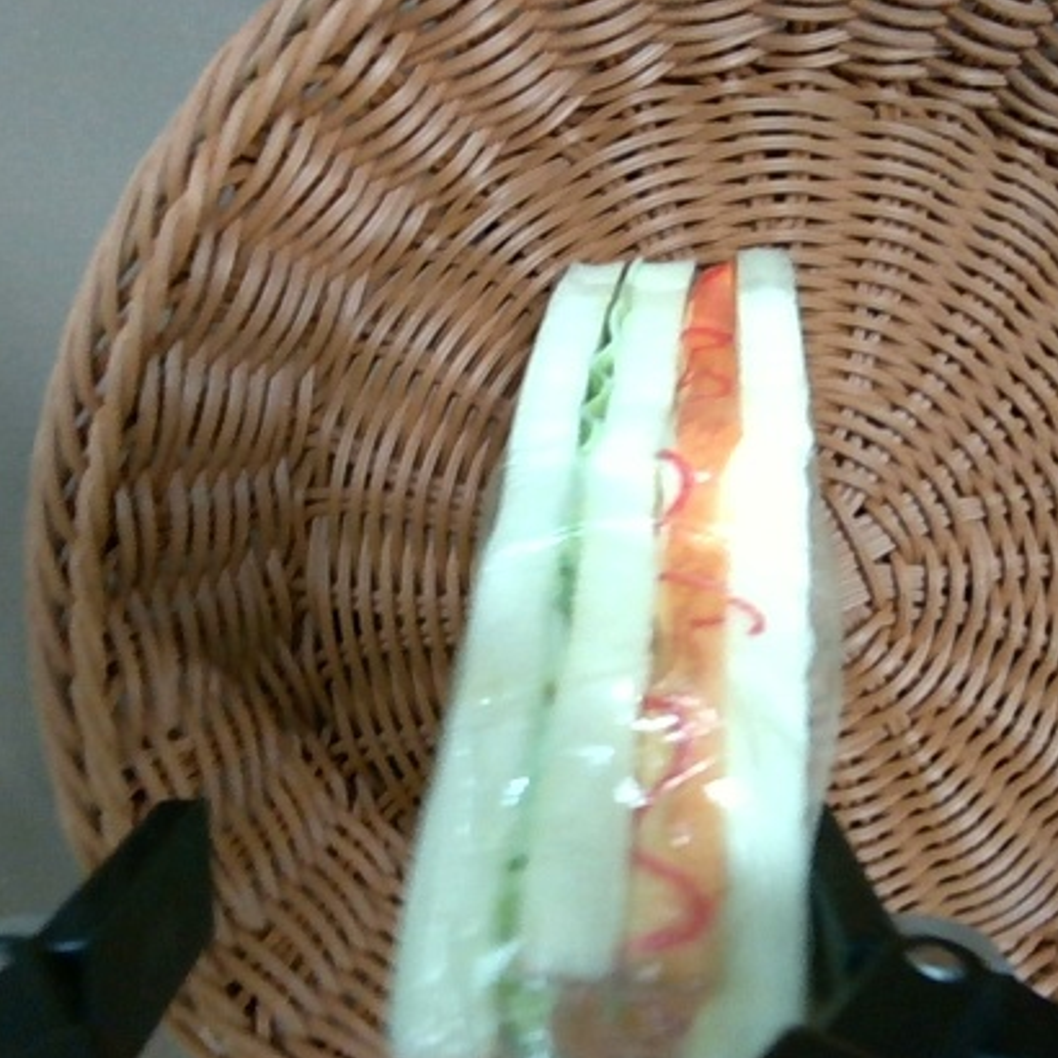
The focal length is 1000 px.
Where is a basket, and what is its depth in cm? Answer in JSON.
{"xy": [261, 385], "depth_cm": 20.5}
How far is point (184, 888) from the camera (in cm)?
13.9
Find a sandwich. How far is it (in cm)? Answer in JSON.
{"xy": [638, 643], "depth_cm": 15.0}
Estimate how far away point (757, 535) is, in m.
0.163
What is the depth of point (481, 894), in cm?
13.0
